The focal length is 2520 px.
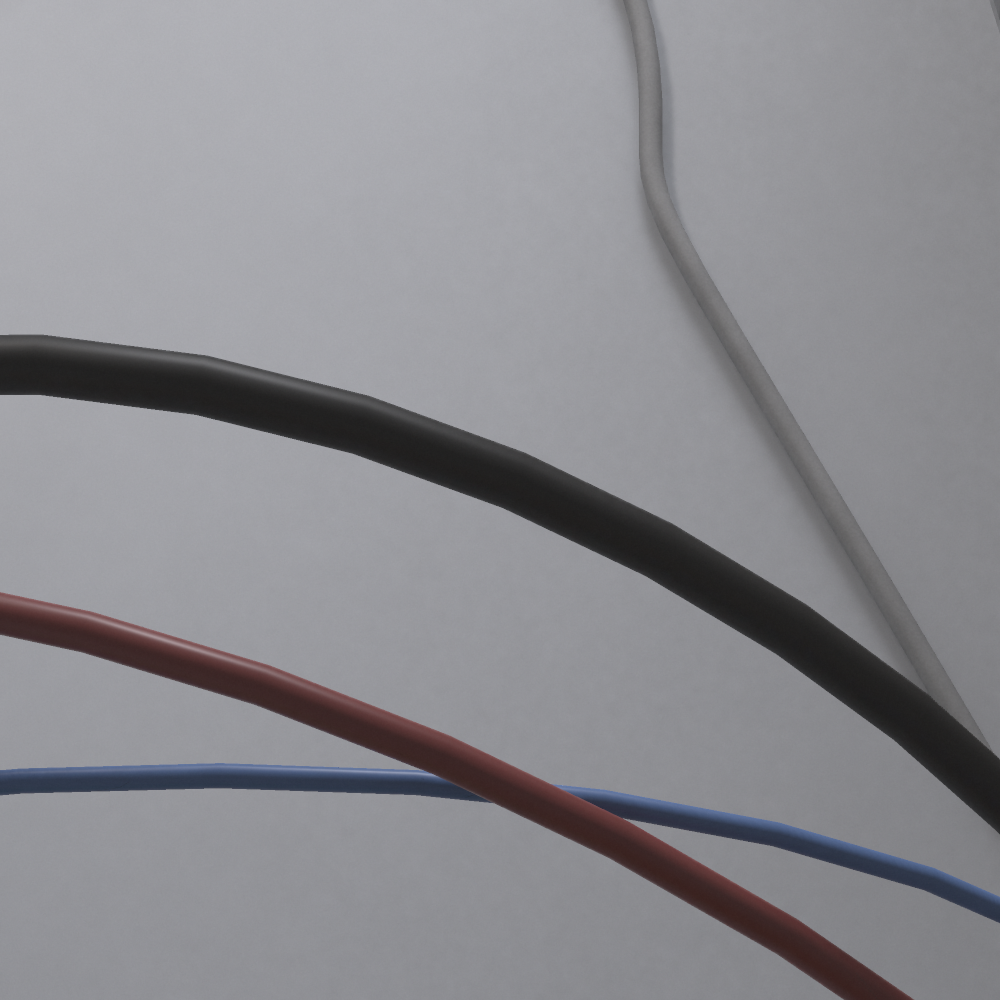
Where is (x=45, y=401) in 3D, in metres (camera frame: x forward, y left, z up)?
(0.674, 0.122, 0.026)

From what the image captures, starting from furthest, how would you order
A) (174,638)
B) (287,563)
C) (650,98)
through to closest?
1. (650,98)
2. (287,563)
3. (174,638)

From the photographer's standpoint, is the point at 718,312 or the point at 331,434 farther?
the point at 718,312

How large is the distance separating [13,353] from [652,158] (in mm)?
353

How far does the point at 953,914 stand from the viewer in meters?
0.621

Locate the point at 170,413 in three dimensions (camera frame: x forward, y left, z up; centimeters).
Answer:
(67.4, 8.8, 2.3)

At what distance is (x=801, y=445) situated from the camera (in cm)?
66.7

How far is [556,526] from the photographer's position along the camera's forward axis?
0.385 m

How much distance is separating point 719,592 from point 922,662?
266 mm

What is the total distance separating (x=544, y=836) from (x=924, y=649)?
0.109m

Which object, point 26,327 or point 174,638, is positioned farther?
point 26,327

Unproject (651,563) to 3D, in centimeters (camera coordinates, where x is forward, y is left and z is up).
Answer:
(38.7, -2.3, -1.0)

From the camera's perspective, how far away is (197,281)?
2.267 ft

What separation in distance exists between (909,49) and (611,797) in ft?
1.356

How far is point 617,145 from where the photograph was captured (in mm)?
713

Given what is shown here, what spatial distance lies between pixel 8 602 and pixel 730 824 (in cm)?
11.0

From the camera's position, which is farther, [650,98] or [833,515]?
[650,98]

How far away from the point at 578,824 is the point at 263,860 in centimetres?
27.4

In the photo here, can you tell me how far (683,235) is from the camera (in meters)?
0.694

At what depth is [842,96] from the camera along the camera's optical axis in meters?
0.722

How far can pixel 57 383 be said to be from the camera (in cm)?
37.9

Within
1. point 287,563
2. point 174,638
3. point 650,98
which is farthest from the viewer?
point 650,98

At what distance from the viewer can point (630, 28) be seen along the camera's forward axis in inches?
28.75
